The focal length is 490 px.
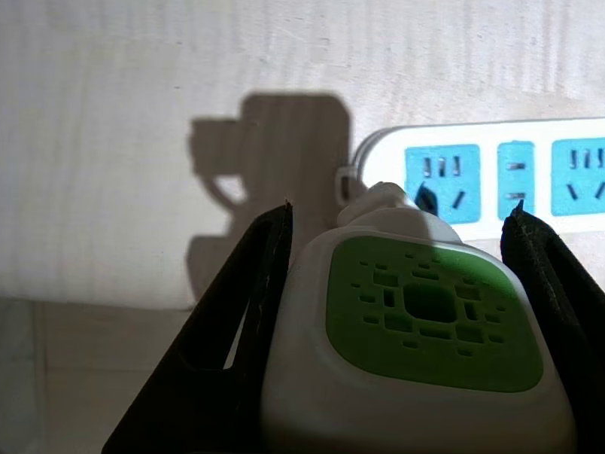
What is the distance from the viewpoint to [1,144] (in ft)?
0.771

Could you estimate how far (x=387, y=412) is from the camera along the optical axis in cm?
6.9

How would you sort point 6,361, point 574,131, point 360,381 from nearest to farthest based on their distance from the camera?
1. point 360,381
2. point 574,131
3. point 6,361

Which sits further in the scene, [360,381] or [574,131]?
[574,131]

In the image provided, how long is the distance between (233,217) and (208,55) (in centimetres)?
7.4

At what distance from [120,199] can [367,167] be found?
0.379ft

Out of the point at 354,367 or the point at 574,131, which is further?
the point at 574,131

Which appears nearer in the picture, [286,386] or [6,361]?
[286,386]

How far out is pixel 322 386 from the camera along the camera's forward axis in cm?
7.3

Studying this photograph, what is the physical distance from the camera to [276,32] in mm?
228

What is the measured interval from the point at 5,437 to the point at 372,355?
123.3cm

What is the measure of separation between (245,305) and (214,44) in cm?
16.4

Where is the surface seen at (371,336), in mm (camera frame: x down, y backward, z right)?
(18, -79, 11)

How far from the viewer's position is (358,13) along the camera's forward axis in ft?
0.744

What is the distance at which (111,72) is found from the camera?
0.758ft

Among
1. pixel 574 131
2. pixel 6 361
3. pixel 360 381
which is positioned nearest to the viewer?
pixel 360 381

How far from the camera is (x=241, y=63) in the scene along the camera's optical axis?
23.0 cm

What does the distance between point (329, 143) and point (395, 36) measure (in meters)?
0.059

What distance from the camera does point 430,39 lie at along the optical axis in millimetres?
228

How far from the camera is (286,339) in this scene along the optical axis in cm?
8.3

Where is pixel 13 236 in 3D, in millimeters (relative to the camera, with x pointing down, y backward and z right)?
(4, -239, -131)

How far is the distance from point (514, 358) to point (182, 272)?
0.618 feet

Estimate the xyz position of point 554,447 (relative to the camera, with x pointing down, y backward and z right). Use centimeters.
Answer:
(3.3, -6.8, 3.8)
